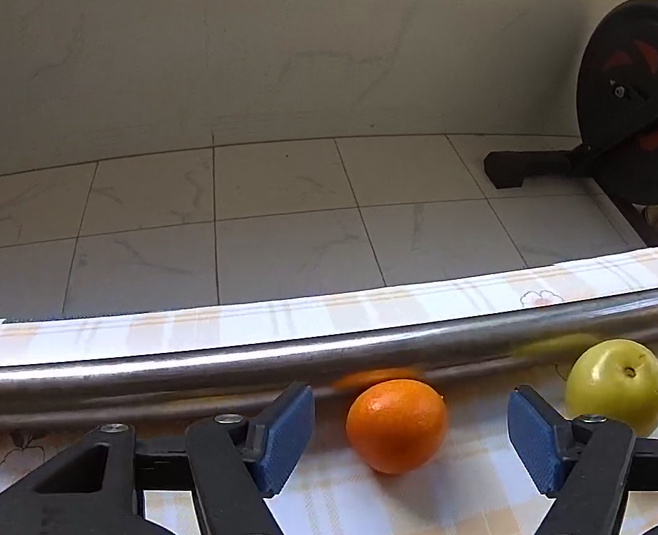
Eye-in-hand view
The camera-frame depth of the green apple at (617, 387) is 183mm.
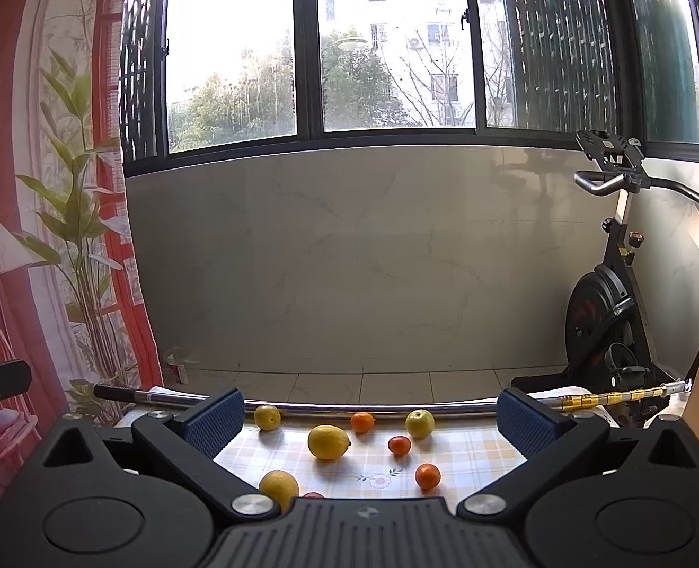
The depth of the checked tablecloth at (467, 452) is 556mm.
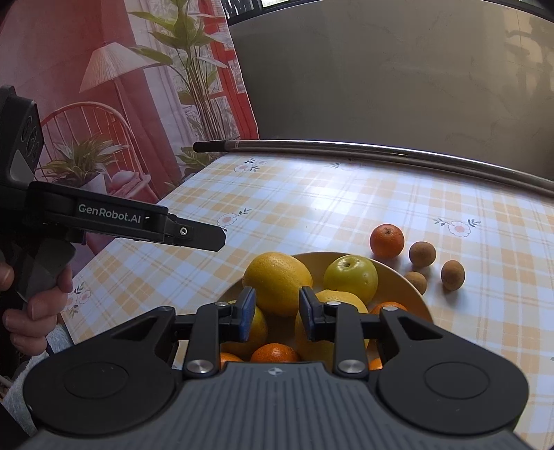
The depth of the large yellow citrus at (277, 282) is 201mm.
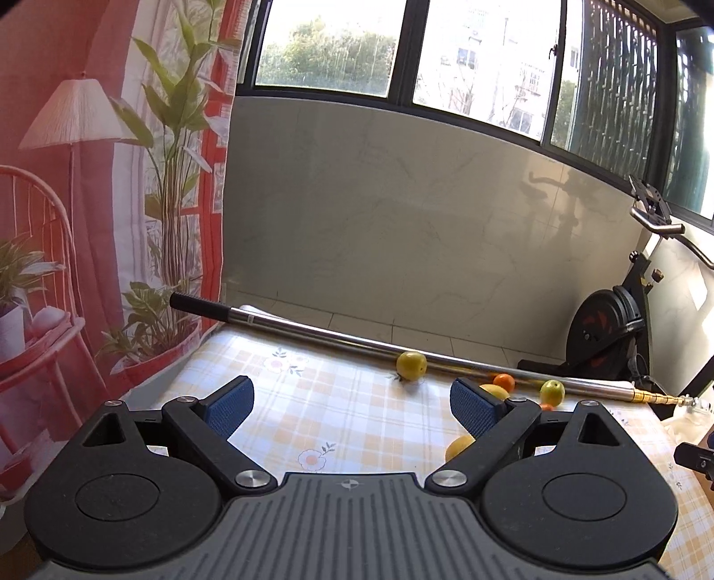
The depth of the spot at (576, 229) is 1299mm.
